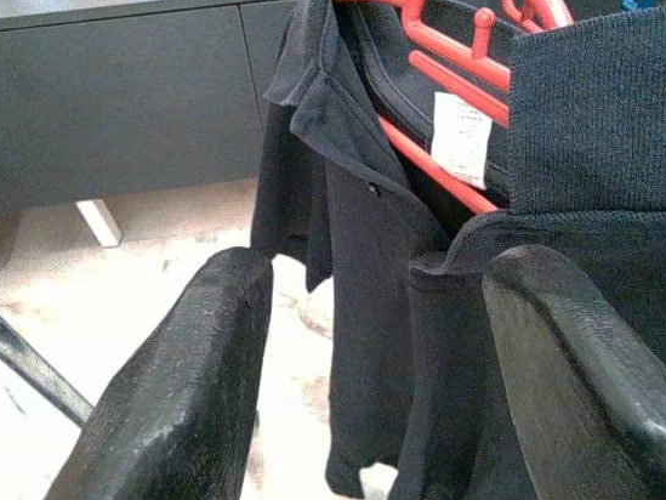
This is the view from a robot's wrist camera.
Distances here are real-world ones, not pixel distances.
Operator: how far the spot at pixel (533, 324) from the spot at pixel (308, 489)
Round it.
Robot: 74 cm
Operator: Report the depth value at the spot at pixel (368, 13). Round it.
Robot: 22 cm
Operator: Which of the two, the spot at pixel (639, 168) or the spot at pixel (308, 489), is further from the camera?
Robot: The spot at pixel (308, 489)
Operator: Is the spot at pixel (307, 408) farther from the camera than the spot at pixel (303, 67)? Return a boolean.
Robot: True
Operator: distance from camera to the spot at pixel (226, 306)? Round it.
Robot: 7 cm
